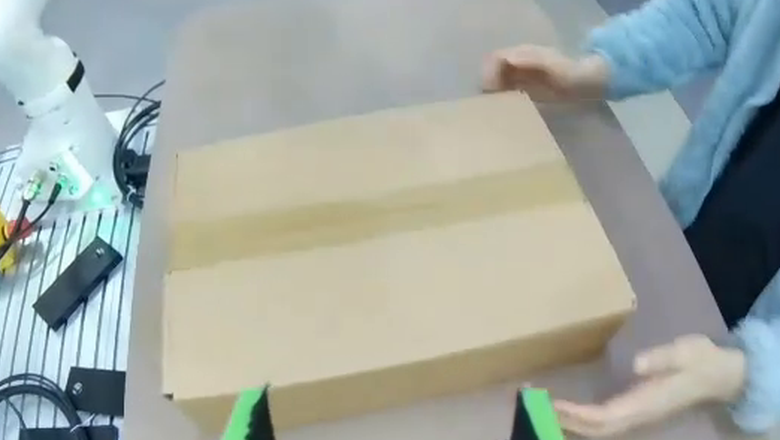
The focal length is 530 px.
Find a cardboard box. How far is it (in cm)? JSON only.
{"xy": [395, 258], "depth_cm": 40.4}
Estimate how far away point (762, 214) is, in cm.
41.5
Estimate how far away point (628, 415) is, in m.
0.35
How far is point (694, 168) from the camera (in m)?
0.53
